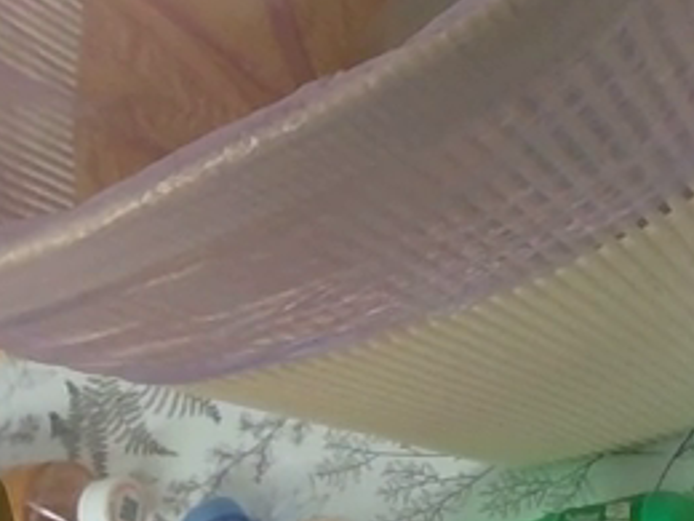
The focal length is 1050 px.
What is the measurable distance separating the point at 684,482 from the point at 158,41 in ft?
0.841

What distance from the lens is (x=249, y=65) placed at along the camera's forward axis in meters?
0.415

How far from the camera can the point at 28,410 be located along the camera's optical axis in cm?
60.7

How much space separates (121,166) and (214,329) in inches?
6.32

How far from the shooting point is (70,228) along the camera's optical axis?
0.165 metres

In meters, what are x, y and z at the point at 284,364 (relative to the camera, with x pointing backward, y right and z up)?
(-0.236, -0.014, -0.022)

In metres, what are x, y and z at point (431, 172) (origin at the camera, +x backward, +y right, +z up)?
(-0.165, 0.013, 0.014)

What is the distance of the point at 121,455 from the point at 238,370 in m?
0.346

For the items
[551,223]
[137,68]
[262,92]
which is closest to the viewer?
[551,223]

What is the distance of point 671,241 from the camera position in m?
0.224

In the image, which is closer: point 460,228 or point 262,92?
point 460,228

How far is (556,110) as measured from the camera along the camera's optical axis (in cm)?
16.0

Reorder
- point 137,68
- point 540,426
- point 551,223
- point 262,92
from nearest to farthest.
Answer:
point 551,223 → point 540,426 → point 137,68 → point 262,92

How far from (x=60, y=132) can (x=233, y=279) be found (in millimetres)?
170

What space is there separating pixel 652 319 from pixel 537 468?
0.182 m

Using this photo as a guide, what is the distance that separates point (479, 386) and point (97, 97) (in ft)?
0.550

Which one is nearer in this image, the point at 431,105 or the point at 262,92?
the point at 431,105

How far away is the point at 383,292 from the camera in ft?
0.669

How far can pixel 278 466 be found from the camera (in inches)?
19.85

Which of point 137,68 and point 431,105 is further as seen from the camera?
point 137,68

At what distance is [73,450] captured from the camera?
0.579 m

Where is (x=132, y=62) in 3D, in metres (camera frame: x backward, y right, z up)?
(-0.377, -0.077, 0.072)

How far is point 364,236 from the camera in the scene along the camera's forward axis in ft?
0.589
